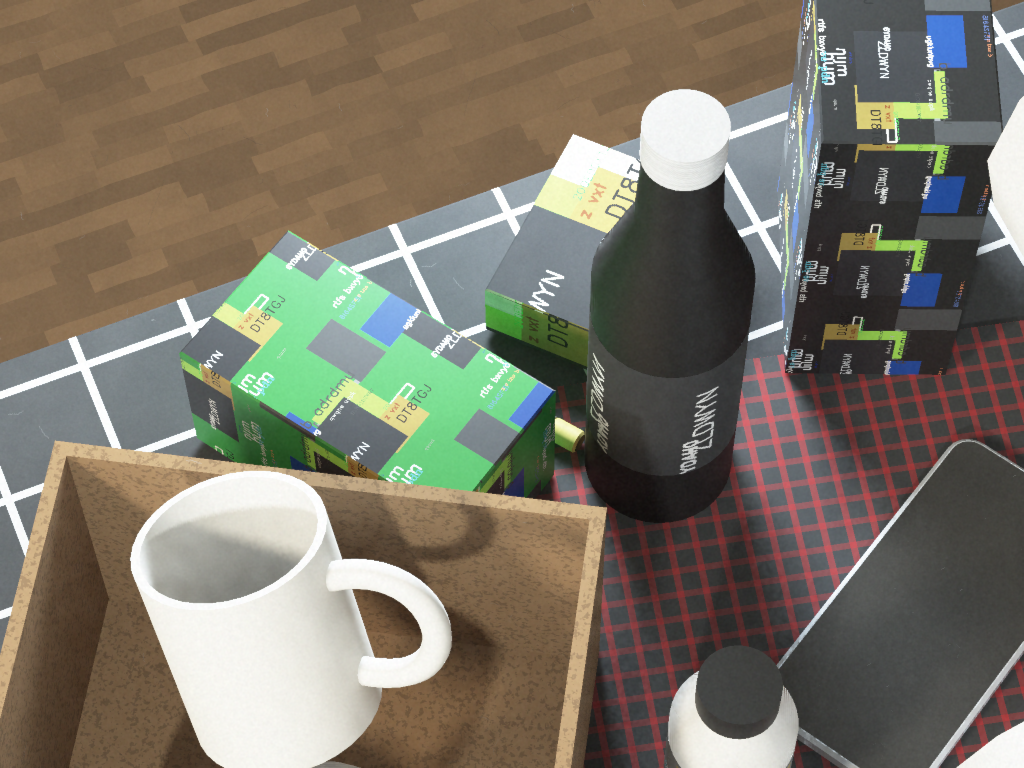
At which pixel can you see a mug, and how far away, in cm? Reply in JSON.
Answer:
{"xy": [282, 638], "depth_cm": 90.9}

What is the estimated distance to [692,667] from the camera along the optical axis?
1081 millimetres

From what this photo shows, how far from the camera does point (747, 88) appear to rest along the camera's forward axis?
2.365m

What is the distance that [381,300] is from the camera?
1086 mm

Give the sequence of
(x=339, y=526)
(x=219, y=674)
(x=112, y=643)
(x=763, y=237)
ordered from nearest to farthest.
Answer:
(x=219, y=674), (x=339, y=526), (x=112, y=643), (x=763, y=237)

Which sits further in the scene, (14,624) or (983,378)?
(983,378)

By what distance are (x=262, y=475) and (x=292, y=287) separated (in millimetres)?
161

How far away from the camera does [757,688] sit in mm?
963

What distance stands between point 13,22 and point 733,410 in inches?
57.95

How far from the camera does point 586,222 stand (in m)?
1.148

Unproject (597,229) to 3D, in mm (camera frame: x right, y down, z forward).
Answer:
(35, -64, 1147)

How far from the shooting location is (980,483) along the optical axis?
111.2 cm

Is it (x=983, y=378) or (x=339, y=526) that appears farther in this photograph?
(x=983, y=378)

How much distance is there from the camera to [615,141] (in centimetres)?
233.7

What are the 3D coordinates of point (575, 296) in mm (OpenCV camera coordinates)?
(26, -36, 1130)

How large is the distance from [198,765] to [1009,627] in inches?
12.55

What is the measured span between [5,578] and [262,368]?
0.457ft

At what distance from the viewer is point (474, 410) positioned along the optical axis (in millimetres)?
1060
